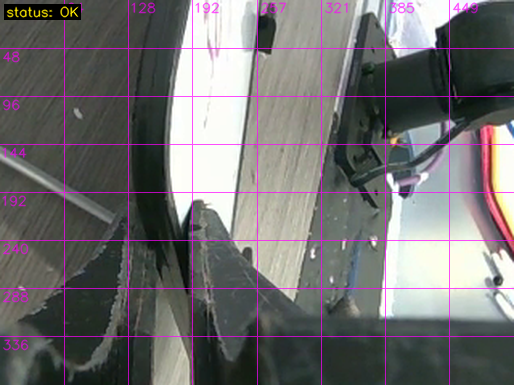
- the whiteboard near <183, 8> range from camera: 10.6 cm
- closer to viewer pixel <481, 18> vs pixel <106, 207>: Pixel <106, 207>
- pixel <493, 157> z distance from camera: 88.6 cm
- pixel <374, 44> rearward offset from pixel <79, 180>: 32.8 cm
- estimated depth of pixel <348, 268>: 46.0 cm
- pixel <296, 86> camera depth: 45.2 cm
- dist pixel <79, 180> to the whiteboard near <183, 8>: 16.7 cm
